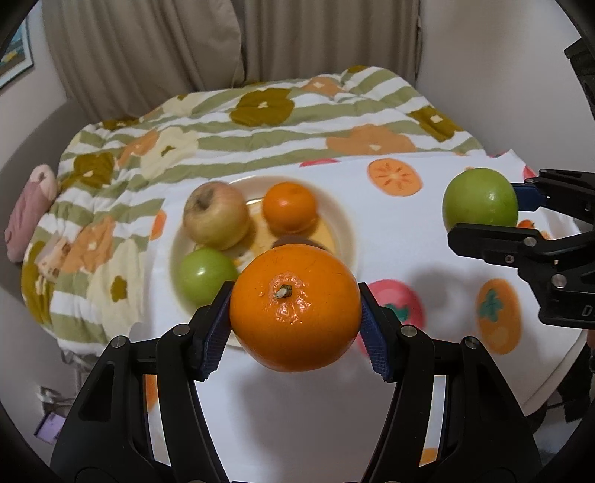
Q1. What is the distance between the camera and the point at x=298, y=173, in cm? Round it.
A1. Approximately 33 centimeters.

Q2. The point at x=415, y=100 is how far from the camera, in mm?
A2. Roughly 797 millimeters from the viewpoint.

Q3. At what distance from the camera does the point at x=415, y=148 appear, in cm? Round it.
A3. It's roughly 62 centimeters from the lens.

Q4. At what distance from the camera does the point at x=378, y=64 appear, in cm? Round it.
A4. Its depth is about 106 centimeters.

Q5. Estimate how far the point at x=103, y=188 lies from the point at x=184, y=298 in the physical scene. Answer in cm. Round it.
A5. Roughly 79 centimeters in a straight line.

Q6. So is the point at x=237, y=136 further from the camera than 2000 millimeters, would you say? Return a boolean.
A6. False

